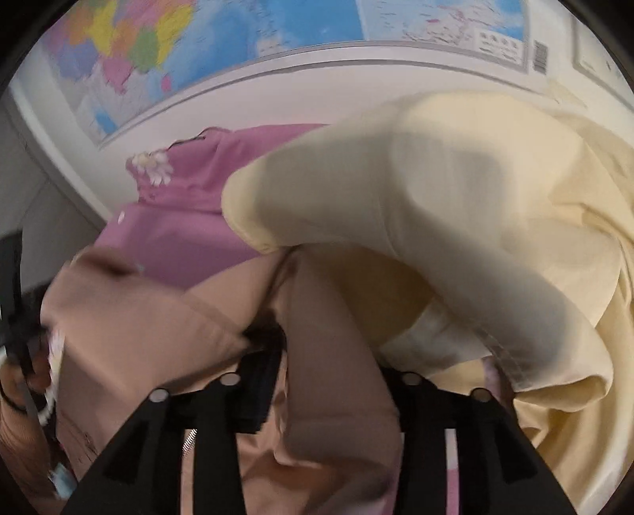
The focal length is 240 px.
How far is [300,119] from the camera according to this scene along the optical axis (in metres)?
0.222

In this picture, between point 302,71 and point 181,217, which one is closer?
point 302,71

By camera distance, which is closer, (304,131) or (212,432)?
(212,432)

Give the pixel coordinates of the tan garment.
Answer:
[159,317]

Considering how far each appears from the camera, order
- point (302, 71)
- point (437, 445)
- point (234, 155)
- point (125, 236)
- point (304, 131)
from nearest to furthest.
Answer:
point (437, 445)
point (302, 71)
point (304, 131)
point (234, 155)
point (125, 236)

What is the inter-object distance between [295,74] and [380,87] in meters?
0.083

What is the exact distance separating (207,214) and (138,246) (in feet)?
0.444

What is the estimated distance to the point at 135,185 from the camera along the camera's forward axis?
0.503 meters

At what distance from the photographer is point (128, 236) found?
1.054ft

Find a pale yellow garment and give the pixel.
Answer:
(456, 198)

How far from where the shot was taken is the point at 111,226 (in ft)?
1.222

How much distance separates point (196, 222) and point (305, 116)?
184 mm

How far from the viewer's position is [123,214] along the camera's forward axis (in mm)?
376

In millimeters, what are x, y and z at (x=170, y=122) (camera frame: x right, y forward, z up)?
(-232, 276, 235)

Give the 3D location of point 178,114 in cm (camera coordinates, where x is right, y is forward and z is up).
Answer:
(-20.7, 25.8, 23.2)

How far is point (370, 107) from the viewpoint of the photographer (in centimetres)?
18.3

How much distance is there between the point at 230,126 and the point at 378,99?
191mm

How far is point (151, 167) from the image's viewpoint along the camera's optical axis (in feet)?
1.223

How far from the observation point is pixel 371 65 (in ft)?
0.476
